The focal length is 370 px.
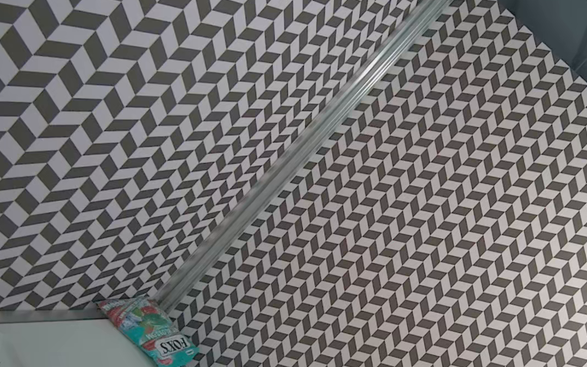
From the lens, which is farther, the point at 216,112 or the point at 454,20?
the point at 454,20

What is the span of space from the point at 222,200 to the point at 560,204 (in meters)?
0.672

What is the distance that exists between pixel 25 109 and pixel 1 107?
18 millimetres

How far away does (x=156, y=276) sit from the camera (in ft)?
2.748

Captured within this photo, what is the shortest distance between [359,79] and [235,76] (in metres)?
0.288

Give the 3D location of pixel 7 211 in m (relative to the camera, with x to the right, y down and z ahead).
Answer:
(-0.333, 0.044, 0.584)

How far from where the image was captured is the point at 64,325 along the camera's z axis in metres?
0.735

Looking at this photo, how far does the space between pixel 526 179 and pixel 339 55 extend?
426 mm

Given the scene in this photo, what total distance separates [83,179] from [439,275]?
1.892ft

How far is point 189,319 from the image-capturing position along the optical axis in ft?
2.861

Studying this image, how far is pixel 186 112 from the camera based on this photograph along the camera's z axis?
0.640 m

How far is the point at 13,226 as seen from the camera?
1.972ft

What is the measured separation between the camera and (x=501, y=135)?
27.42 inches

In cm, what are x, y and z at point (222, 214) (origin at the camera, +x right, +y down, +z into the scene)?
(-13.6, 6.7, 84.5)

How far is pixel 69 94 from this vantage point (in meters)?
0.532

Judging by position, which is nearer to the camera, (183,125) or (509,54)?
(183,125)

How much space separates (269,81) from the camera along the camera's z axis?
0.694 meters

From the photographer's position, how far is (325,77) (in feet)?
2.542

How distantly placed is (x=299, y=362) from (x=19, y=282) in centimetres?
44.3

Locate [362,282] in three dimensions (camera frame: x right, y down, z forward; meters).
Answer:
(0.140, 0.189, 0.738)

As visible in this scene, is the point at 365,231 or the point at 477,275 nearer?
the point at 477,275
